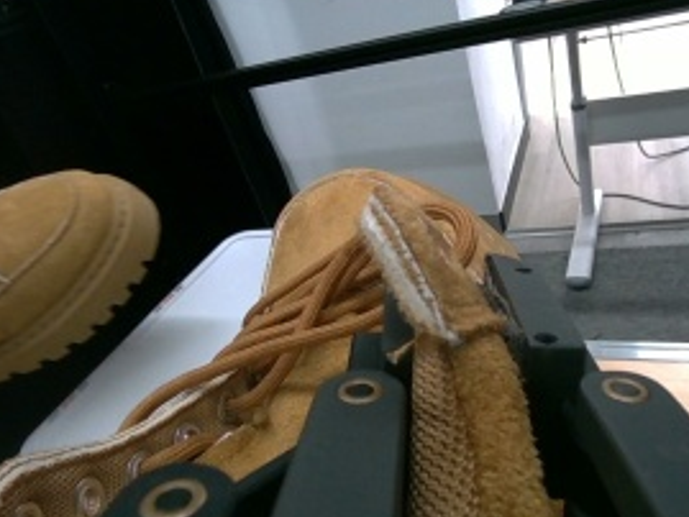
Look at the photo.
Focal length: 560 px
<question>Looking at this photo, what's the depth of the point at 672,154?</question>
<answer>~1.87 m</answer>
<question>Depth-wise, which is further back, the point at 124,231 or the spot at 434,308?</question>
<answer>the point at 124,231</answer>
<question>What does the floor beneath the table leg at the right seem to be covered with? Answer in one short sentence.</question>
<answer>It seems to be covered with dark grey carpet.</answer>
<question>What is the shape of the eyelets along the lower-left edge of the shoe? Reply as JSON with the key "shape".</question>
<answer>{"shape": "round"}</answer>
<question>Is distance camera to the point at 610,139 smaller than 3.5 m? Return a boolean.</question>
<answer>true</answer>
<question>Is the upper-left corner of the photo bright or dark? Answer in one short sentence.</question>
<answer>The upper-left corner is very dark.</answer>
